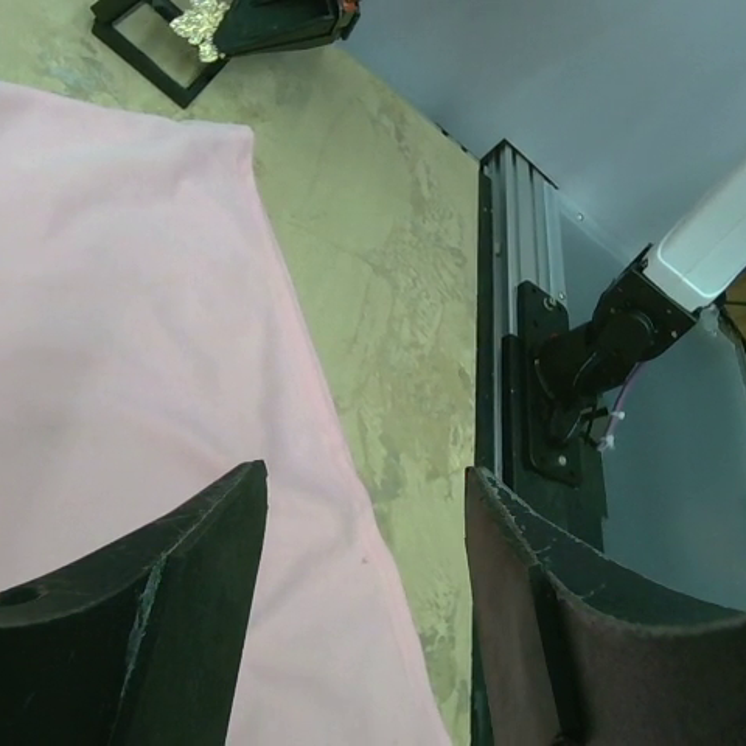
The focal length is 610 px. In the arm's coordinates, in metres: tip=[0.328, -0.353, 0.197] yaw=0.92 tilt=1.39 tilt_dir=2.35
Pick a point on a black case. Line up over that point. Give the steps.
Black case: pixel (146, 34)
Where the gripper would land: (132, 585)
Gap right in the image ≈ -0.065 m, ignoring height (the point only appears right of the landing spot because of the viewpoint)
Gap up in the image ≈ 0.346 m
Image right, in the arm's axes = (cos(yaw), sin(yaw)) = (cos(0.92), sin(0.92)) = (0.606, 0.796)
Image up, in the arm's axes = (-sin(yaw), cos(yaw)) = (-0.796, 0.606)
Move = gap right × image right + gap up × image up = -0.065 × (0.606, 0.796) + 0.346 × (-0.796, 0.606) = (-0.315, 0.158) m
Target = tip + move = (0.328, -0.353) + (-0.315, 0.158) = (0.013, -0.195) m
Distance to move = √((-0.315)² + 0.158²) = 0.352 m
Lined up to begin with (within 0.02 m)? 0.352 ≥ 0.02, so no
